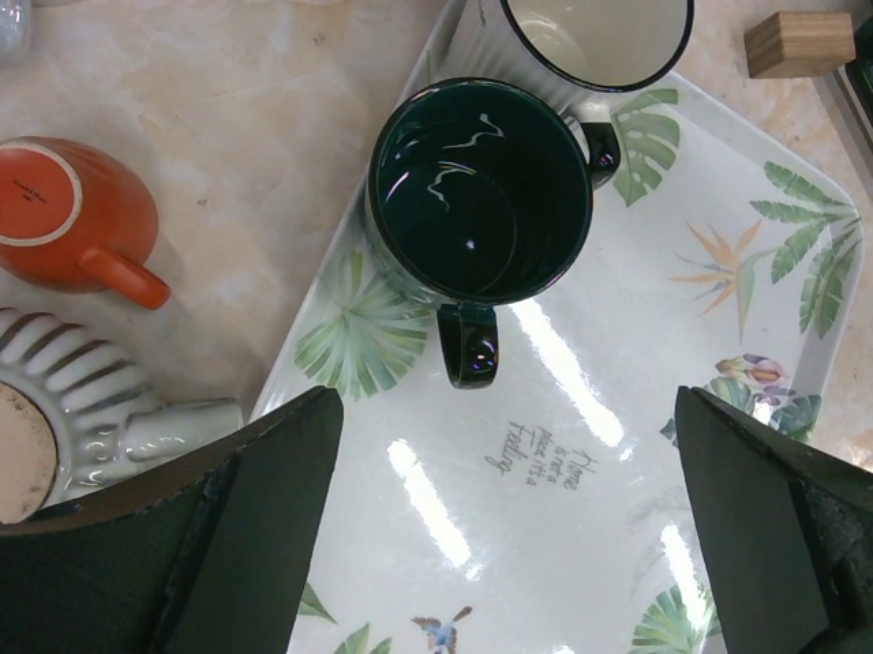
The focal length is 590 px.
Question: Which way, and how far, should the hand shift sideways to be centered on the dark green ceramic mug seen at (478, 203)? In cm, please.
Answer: Looks like 1.5 centimeters left.

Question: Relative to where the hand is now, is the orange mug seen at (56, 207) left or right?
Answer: Left, that's it.

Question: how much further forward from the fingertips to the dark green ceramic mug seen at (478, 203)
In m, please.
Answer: 0.164 meters forward.

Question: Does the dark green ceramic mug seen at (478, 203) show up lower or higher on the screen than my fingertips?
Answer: The dark green ceramic mug seen at (478, 203) is higher in the 2D image.

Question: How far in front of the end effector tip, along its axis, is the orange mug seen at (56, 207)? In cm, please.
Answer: Roughly 9.0 centimeters ahead of the tips.

